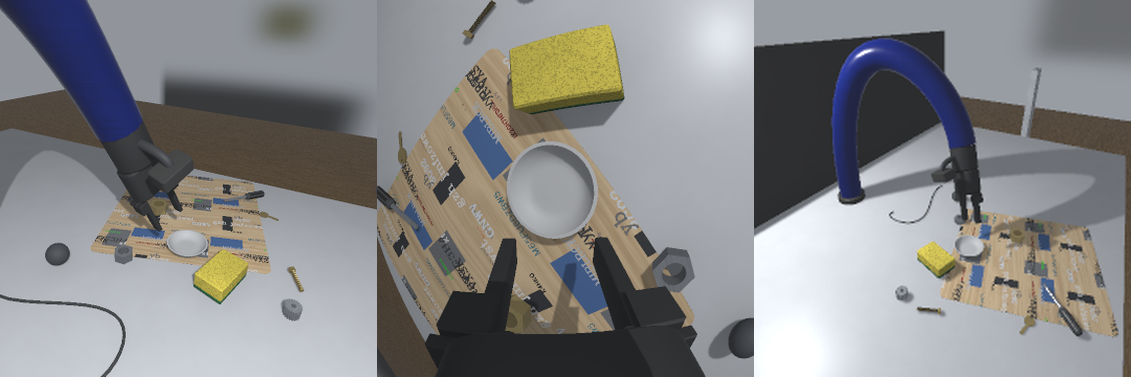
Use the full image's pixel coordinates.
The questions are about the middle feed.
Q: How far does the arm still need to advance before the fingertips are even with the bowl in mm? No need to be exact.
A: 74 millimetres
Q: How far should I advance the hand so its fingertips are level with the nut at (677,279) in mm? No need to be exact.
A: 16 millimetres
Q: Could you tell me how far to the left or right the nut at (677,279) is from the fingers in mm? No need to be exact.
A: right: 105 millimetres
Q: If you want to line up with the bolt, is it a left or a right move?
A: left
